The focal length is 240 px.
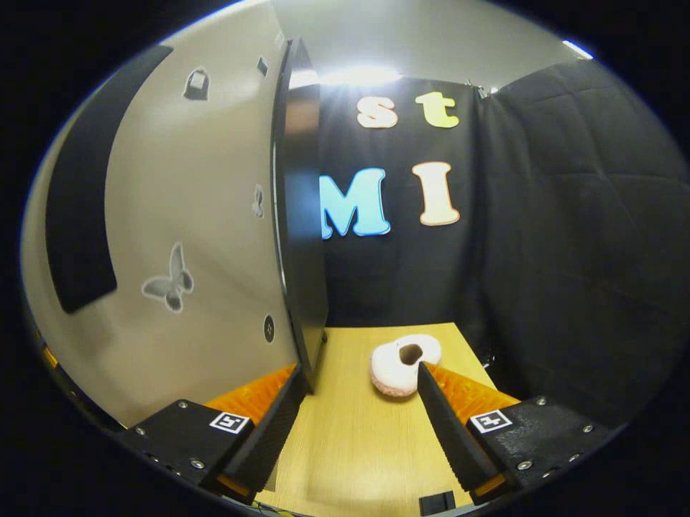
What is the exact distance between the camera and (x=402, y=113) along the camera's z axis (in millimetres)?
810

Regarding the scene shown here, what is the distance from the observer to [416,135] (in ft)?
2.66

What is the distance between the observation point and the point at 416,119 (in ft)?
2.64

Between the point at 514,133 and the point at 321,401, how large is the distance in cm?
124.2

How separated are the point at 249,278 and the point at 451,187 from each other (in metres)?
0.84

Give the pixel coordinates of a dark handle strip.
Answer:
(77, 222)

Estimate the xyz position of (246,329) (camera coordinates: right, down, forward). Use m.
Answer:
(-0.118, 0.094, 0.241)

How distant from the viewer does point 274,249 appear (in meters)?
0.34

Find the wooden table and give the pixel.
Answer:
(361, 445)

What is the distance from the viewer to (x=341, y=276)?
2.775ft

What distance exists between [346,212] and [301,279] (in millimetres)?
501

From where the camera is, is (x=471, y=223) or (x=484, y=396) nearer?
(x=484, y=396)

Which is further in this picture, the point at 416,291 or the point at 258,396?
the point at 416,291

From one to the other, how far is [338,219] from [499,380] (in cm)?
102.5

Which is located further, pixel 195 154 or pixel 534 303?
pixel 534 303

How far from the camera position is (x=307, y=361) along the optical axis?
0.40 meters

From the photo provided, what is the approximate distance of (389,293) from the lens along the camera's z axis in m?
0.84

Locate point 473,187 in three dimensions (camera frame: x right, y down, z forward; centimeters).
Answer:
(51.0, -33.3, 77.8)

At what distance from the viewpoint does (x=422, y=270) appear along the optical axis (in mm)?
824
